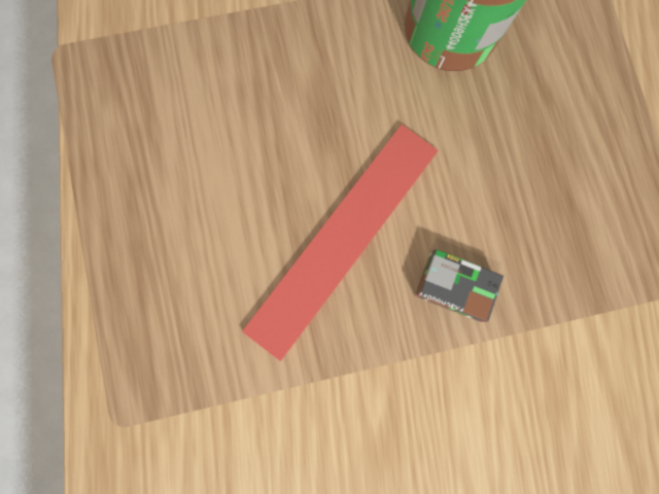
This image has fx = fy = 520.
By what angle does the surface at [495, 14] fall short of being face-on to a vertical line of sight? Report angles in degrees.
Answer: about 90°
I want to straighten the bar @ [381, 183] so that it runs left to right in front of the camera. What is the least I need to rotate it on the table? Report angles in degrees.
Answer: about 53°
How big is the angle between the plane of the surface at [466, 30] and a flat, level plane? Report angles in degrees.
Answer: about 90°
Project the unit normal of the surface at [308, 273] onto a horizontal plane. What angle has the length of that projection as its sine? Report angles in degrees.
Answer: about 0°
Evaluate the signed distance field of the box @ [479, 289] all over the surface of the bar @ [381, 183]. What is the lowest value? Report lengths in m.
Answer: about 0.039 m
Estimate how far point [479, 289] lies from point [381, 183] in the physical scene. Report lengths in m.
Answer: about 0.102 m
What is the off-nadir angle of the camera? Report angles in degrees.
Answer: about 9°
